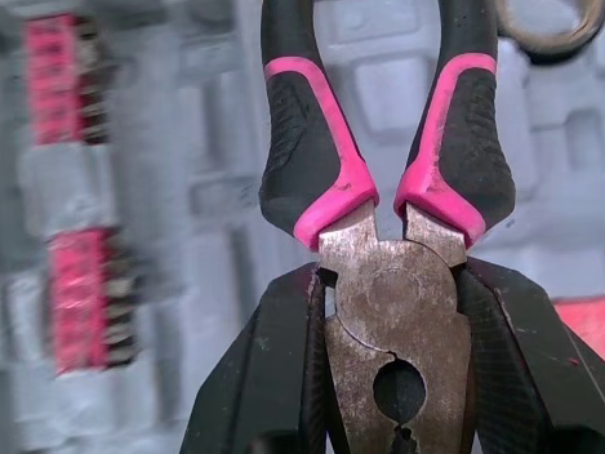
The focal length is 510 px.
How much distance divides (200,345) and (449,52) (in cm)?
12.3

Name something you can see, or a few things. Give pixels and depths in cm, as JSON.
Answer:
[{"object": "pliers", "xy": [467, 143], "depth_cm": 9.2}]

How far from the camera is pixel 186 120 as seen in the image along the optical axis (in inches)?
7.43

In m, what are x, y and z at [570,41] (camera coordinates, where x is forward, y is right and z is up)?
(0.166, 0.093, 0.064)

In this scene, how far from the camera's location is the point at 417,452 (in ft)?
0.247

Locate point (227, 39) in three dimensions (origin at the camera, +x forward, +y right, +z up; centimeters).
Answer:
(18.7, -2.7, 6.8)

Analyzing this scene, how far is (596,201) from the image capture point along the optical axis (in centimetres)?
16.2

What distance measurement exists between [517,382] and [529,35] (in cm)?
14.8

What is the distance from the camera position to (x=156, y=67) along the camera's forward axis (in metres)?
0.193

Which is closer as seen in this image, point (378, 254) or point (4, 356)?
point (378, 254)

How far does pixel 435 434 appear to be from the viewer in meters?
0.075

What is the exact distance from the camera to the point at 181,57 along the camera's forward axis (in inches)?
7.52

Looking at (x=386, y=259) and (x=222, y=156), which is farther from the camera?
(x=222, y=156)

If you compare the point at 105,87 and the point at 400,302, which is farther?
the point at 105,87

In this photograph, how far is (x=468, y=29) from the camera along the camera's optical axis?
104mm

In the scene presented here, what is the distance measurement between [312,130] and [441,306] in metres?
0.041

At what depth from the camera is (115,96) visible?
0.641 feet

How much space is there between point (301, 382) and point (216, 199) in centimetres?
12.9
